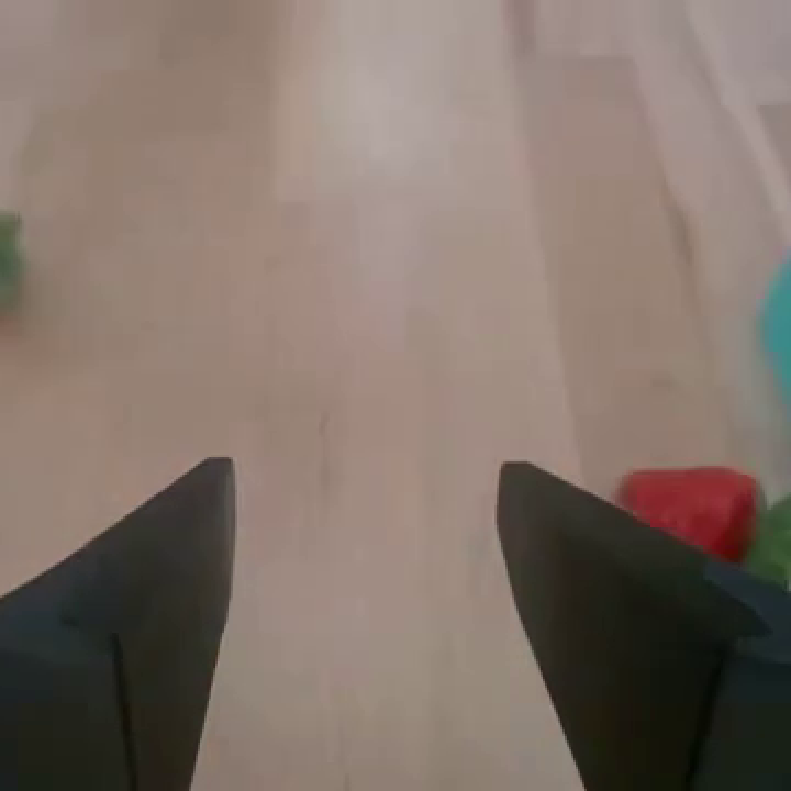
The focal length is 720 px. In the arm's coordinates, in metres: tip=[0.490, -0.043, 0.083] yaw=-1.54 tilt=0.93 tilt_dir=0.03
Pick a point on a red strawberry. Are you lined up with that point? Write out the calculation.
Red strawberry: at (697, 502)
Spot straight below the gripper: (337, 651)
Error right in the picture ≈ 0.091 m
Error up in the picture ≈ 0.031 m
Picture right, in the arm's axes = (cos(yaw), sin(yaw)) = (cos(-1.54), sin(-1.54)) = (0.031, -1.000)
Picture up, in the arm's axes = (-sin(yaw), cos(yaw)) = (1.000, 0.031)
Move = error right × picture right + error up × picture up = 0.091 × (0.031, -1.000) + 0.031 × (1.000, 0.031) = (0.034, -0.090) m
New position = tip + move = (0.490, -0.043) + (0.034, -0.090) = (0.524, -0.133) m
Distance to move = √(0.034² + (-0.090)²) = 0.096 m
Lined up (within 0.02 m)? 0.096 ≥ 0.02, so no
